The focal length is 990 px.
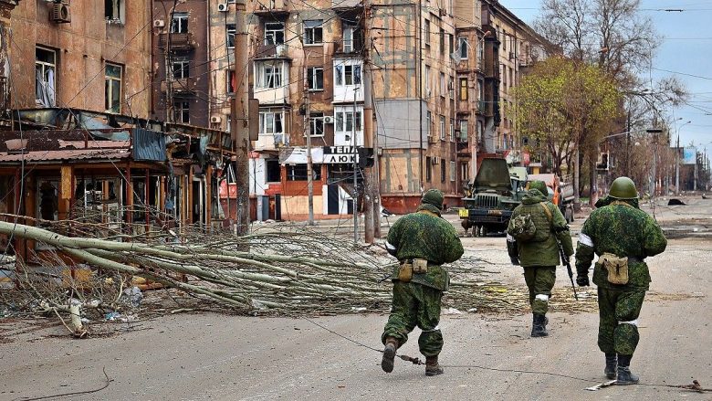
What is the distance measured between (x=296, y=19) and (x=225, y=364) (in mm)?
53046

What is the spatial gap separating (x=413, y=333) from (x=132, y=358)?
328cm

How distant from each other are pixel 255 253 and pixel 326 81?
4768 cm

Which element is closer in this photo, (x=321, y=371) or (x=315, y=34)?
(x=321, y=371)

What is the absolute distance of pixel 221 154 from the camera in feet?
79.6

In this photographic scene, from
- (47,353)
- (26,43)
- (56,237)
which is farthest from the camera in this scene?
(26,43)

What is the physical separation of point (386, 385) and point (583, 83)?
180ft

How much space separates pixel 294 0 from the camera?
2388 inches

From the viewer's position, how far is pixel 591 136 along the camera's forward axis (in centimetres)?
6347

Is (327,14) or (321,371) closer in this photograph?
(321,371)

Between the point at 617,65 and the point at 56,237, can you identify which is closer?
the point at 56,237

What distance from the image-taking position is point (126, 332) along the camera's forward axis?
1225 centimetres

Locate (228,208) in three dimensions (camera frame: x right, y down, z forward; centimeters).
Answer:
(-319, 21, 2484)

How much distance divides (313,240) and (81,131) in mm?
4722

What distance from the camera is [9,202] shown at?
19.5m

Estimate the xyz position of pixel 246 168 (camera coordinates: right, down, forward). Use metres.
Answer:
(-2.18, -0.64, 19.80)

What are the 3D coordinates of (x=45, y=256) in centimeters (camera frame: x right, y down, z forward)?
(-481, 86, 1534)

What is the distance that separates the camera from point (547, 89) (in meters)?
61.7

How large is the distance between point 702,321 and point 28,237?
342 inches

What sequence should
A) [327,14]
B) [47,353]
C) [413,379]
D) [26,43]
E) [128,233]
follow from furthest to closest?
[327,14] → [26,43] → [128,233] → [47,353] → [413,379]

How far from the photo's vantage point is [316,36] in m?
61.4

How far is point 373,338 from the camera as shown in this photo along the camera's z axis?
11.3m

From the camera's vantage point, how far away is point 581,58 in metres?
66.4
